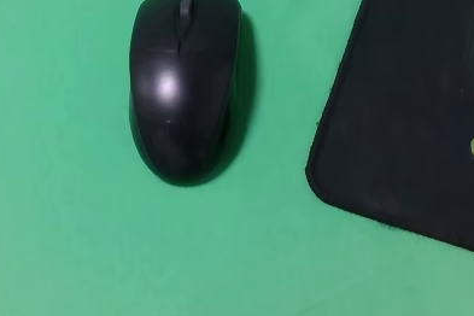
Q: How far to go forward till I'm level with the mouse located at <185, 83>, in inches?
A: 8.7
